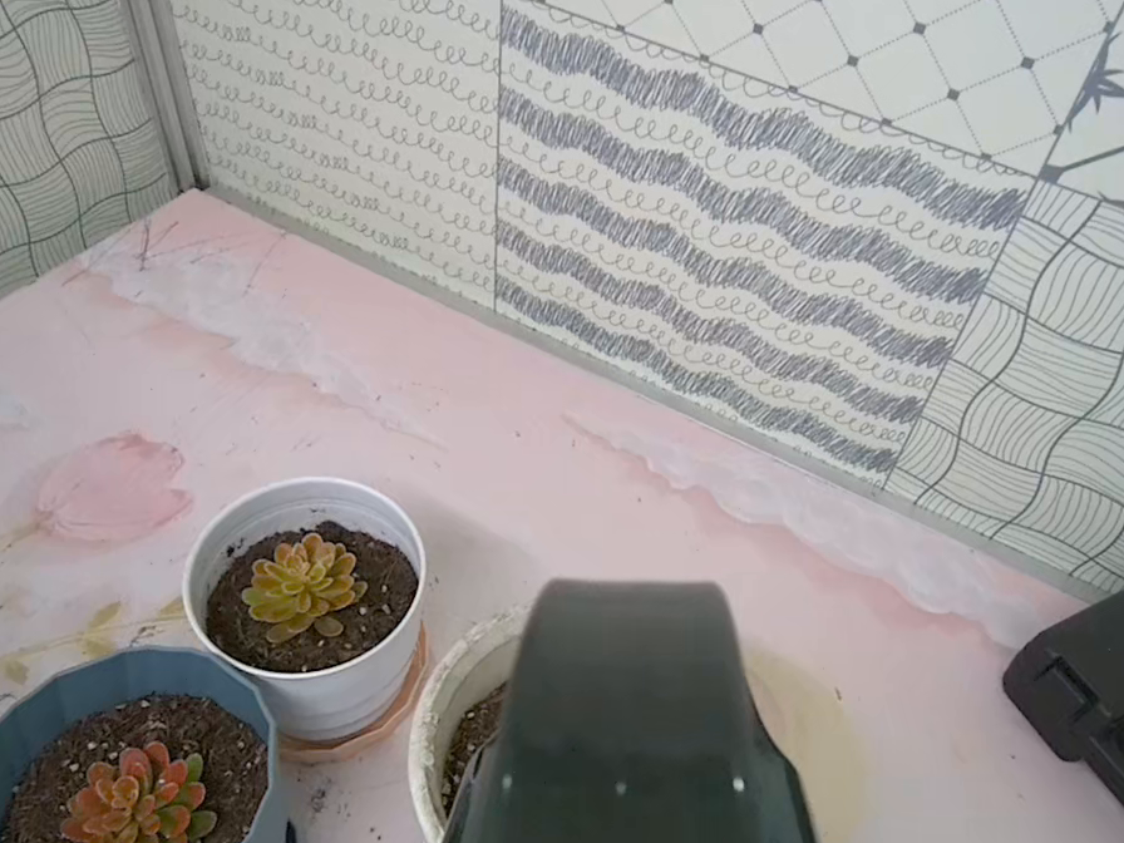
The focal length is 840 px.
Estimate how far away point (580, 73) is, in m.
0.657
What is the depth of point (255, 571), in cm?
47.8
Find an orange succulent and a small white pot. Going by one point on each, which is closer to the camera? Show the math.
Orange succulent: at (138, 813), depth ≈ 39.1 cm
Small white pot: at (321, 704), depth ≈ 46.2 cm
Depths: 39.1 < 46.2
Answer: orange succulent
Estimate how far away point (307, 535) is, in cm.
48.9
